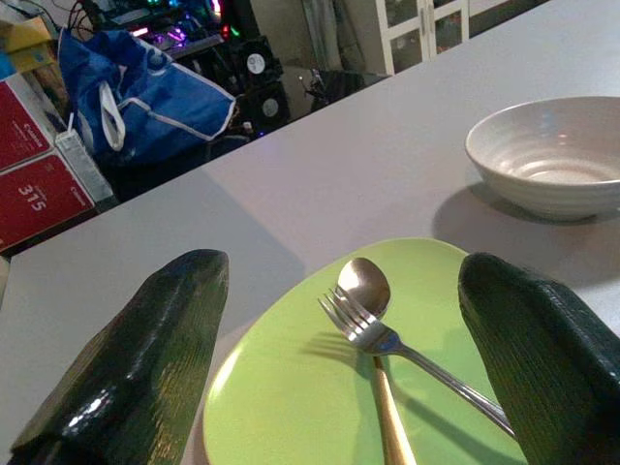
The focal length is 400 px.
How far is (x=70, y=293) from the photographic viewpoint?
43.8 centimetres

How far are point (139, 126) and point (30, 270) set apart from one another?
308 millimetres

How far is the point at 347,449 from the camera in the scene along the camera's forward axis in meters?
0.212

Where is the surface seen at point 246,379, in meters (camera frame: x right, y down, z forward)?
(-0.045, 0.096, 0.257)

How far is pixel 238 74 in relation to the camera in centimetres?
98.0

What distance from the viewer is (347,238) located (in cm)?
37.9

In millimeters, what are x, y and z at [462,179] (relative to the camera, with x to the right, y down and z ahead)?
(152, -55, 402)

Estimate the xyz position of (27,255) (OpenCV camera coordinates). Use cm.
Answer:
(-41.1, 3.2, 55.2)

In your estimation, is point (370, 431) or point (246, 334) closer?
point (370, 431)

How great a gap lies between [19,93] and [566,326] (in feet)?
2.451

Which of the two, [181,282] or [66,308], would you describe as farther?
[66,308]

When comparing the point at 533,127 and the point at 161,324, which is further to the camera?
the point at 533,127

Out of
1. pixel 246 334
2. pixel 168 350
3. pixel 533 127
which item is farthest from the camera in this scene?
pixel 533 127

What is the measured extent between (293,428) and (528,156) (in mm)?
317

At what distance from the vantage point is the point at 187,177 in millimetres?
631

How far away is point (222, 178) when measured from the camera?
0.587 metres

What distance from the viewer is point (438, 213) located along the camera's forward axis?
14.59 inches

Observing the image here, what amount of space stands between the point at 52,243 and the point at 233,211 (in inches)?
11.57

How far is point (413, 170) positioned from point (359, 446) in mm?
310

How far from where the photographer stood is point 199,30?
3.768ft

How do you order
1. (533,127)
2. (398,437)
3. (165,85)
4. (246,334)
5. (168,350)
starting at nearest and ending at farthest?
(168,350) < (398,437) < (246,334) < (533,127) < (165,85)

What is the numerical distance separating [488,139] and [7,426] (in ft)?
1.538

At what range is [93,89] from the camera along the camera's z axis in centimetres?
66.5
